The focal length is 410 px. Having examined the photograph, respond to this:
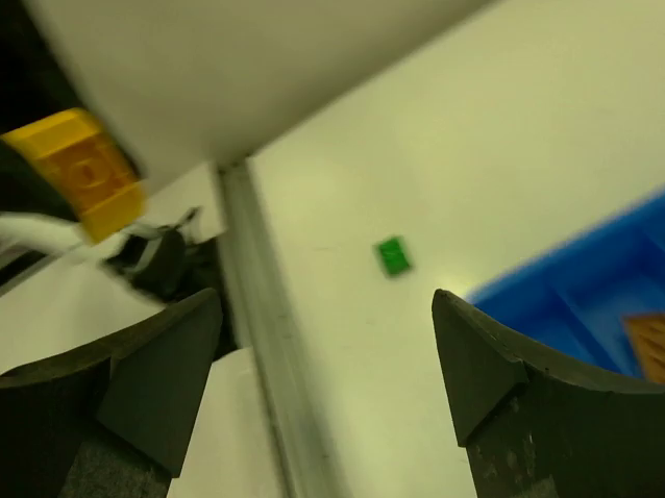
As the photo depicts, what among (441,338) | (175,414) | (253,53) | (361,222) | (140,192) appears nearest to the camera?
(175,414)

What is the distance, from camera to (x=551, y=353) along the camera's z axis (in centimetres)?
8.8

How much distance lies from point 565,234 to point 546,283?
0.241 ft

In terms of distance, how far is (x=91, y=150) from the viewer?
0.207 meters

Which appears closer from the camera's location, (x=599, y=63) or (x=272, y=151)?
(x=599, y=63)

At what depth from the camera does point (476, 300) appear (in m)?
0.335

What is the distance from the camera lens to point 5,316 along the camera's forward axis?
0.771m

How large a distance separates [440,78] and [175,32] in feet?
1.290

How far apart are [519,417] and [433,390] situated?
33.1 centimetres

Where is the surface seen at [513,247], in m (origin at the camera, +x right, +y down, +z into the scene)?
(0.187, -0.002, 0.418)

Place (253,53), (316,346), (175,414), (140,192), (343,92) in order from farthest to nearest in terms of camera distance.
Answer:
1. (343,92)
2. (253,53)
3. (316,346)
4. (140,192)
5. (175,414)

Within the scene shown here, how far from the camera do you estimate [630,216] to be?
32.5 centimetres

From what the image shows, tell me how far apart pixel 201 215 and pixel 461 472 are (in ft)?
1.699

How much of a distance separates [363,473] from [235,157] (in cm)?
58.1

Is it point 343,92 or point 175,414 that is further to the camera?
point 343,92

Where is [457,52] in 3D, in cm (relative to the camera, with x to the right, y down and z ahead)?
(18.5, -29.1, 59.6)

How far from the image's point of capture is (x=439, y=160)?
0.513 m

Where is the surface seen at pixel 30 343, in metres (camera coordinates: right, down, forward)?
(-0.510, 0.159, 0.695)

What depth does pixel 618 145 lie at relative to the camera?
0.421 metres

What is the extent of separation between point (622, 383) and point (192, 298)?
4.50 inches

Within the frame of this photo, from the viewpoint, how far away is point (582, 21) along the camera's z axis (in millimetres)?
522

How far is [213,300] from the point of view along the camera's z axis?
0.145 m

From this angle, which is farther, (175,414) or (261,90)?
(261,90)
